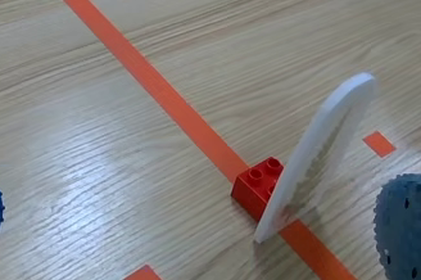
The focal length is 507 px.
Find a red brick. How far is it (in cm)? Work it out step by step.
Position in the image: (259, 184)
Opposite edges: (243, 208), (266, 159)
Size in pixels = sqrt((266 - 243)^2 + (208 - 159)^2) = 54 px
Real size ≈ 3.5 cm
Distance from the camera = focal length * real size / size in pixels = 507 * 3.5 / 54 = 32.9 cm
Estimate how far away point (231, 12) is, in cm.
44.7
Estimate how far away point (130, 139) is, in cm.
34.1
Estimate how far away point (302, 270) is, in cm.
29.8
